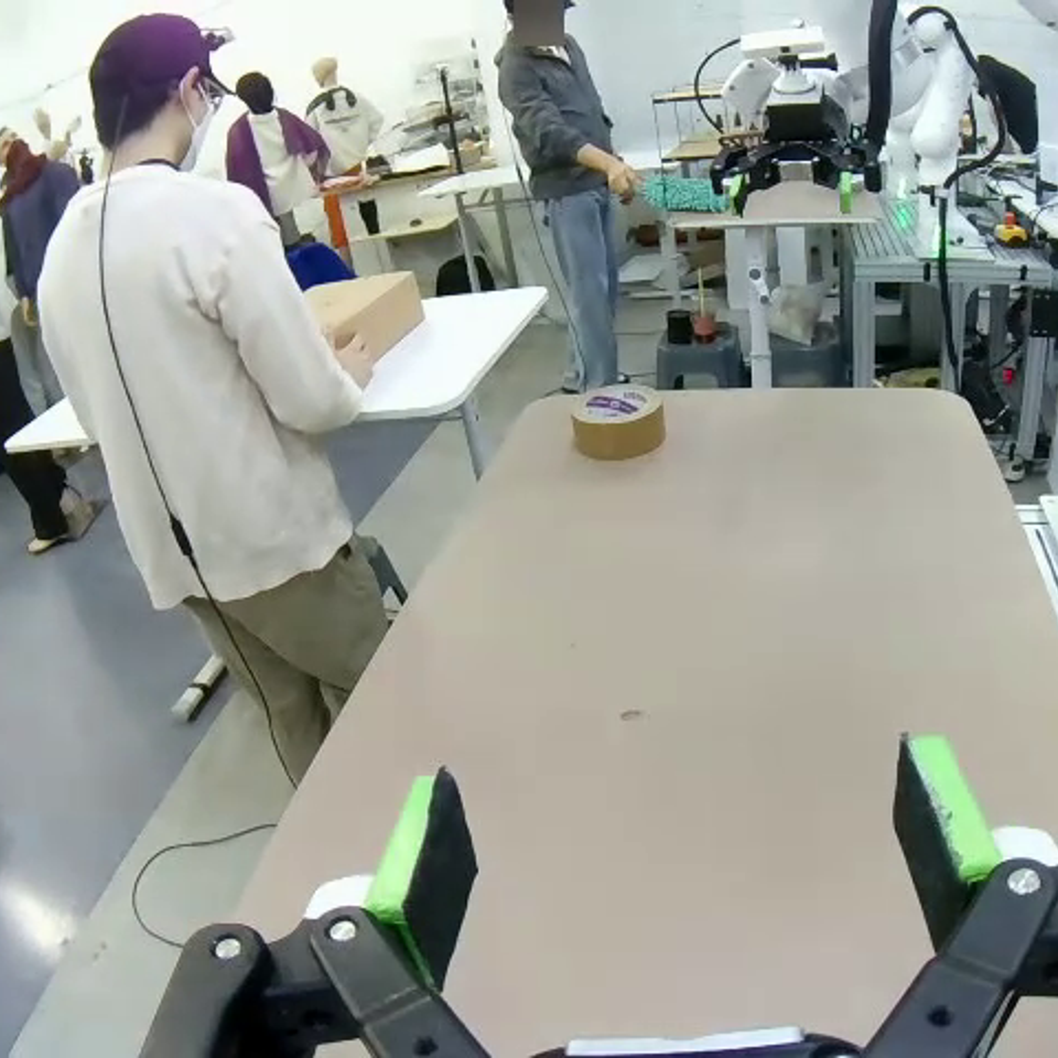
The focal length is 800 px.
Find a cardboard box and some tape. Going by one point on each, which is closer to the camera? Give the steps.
Cardboard box: pixel (366, 316), depth: about 135.5 cm
Tape: pixel (622, 422), depth: about 90.9 cm
Compare the depths: 90.9 < 135.5
Closer: tape
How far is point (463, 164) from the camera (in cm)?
401.5
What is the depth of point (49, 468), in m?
2.709
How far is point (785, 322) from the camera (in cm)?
259.8
